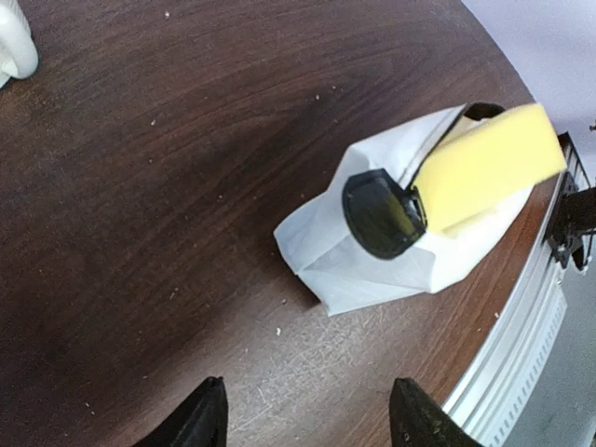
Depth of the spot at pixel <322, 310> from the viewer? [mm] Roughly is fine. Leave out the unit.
206
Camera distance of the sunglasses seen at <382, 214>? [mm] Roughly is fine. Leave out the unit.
106
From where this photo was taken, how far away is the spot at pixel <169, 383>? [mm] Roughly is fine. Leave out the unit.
161
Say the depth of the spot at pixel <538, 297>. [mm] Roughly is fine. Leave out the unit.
312
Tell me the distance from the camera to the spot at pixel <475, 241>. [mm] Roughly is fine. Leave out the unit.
128
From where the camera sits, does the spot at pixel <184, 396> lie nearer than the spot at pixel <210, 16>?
yes
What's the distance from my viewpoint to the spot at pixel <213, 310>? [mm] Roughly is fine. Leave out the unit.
180
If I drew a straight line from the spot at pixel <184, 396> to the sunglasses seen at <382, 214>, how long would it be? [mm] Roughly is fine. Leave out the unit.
155
